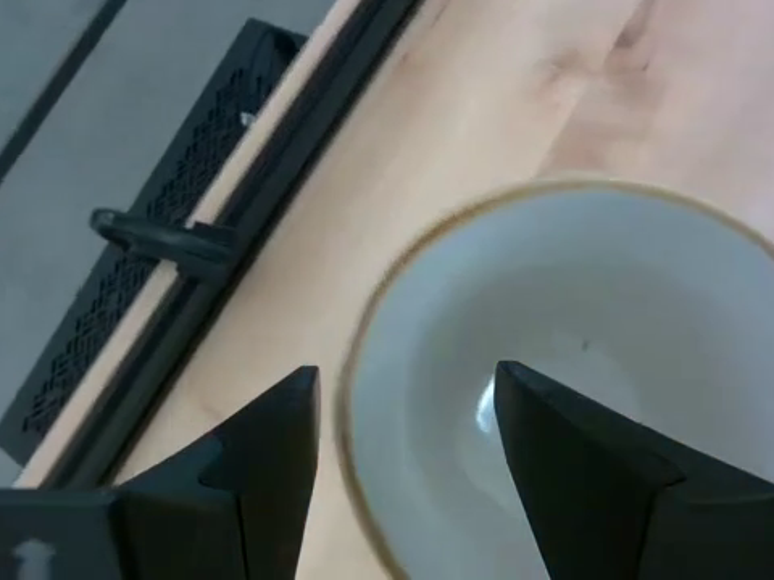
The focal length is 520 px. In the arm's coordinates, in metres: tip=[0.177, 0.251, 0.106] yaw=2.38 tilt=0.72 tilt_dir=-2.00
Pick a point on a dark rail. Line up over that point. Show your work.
Dark rail: at (262, 197)
Where the gripper would land: (407, 388)
Gap right in the picture ≈ -0.084 m
Gap up in the picture ≈ 0.105 m
Picture right, in the arm's axes = (cos(yaw), sin(yaw)) = (cos(2.38), sin(2.38)) = (-0.724, 0.690)
Picture up, in the arm's axes = (-sin(yaw), cos(yaw)) = (-0.690, -0.724)
Move = gap right × picture right + gap up × picture up = -0.084 × (-0.724, 0.690) + 0.105 × (-0.690, -0.724) = (-0.012, -0.134) m
New position = tip + move = (0.177, 0.251) + (-0.012, -0.134) = (0.165, 0.117) m
Distance to move = √((-0.012)² + (-0.134)²) = 0.135 m
Lined up to begin with (within 0.02 m)? 0.135 ≥ 0.02, so no
